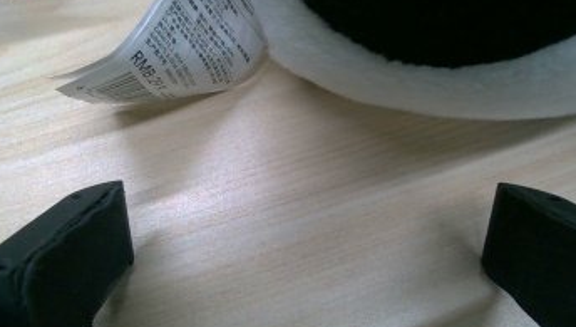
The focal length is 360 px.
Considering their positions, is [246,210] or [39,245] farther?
[246,210]

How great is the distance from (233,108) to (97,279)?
2.77 inches

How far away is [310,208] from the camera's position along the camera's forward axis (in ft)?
0.362

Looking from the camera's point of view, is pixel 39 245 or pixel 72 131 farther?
pixel 72 131

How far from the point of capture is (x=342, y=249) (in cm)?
10.5

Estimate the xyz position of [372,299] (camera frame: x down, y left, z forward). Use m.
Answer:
(0.037, -0.023, 0.099)

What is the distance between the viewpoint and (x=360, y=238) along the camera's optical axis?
0.350 ft

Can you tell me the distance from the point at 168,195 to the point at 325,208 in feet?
0.159

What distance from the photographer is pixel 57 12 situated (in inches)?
5.58

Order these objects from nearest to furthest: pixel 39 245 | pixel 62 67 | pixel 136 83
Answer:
pixel 39 245, pixel 136 83, pixel 62 67

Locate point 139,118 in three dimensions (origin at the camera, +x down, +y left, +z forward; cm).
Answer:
(-1.5, 5.0, 12.2)

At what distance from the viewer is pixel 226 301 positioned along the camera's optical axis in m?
0.097

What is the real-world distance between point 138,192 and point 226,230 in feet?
0.100

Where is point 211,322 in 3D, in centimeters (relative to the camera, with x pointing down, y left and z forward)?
(4.2, 2.0, 9.4)

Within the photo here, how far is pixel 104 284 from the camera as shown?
77mm

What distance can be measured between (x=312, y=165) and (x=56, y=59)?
103 mm

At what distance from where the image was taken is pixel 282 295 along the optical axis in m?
0.098

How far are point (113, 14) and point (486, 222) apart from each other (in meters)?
0.154

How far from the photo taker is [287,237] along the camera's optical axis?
0.347 feet

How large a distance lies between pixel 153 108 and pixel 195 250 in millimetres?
53

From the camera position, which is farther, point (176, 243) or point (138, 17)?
point (138, 17)

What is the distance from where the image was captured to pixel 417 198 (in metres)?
0.114

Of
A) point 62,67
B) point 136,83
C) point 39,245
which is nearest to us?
point 39,245
